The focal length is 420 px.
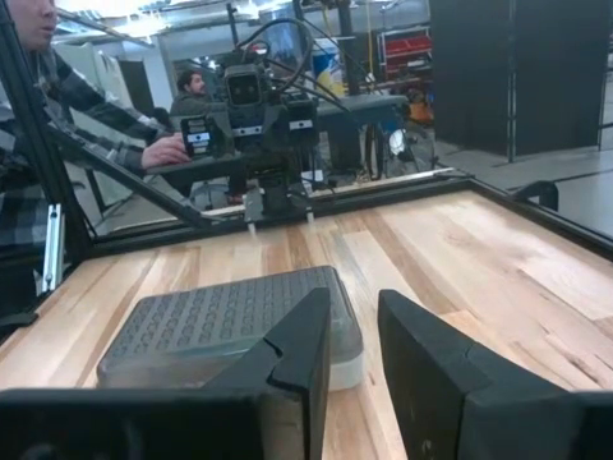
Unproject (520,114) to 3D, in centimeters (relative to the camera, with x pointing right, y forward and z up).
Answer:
(192.3, 368.6, 103.8)

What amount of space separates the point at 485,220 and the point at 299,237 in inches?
11.57

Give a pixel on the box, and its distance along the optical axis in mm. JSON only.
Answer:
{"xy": [225, 325], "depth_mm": 348}

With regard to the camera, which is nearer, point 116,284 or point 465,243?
point 465,243

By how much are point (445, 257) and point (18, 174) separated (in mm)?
736

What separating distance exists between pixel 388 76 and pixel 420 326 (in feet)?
15.624

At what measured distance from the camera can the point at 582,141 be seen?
3.694 metres

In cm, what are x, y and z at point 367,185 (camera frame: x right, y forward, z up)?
(12.5, 85.6, 9.0)

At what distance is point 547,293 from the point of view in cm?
42.8

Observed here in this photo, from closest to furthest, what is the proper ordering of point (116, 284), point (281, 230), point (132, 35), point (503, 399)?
point (503, 399)
point (116, 284)
point (281, 230)
point (132, 35)

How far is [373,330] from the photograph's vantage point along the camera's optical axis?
0.416 metres

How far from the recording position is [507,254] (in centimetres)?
51.9

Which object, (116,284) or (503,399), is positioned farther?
(116,284)

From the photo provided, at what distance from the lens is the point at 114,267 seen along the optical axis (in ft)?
2.269

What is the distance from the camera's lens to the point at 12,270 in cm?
75.2

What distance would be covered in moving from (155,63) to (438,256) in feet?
14.399

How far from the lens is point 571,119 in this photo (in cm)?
365.0

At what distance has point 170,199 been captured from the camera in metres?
0.748
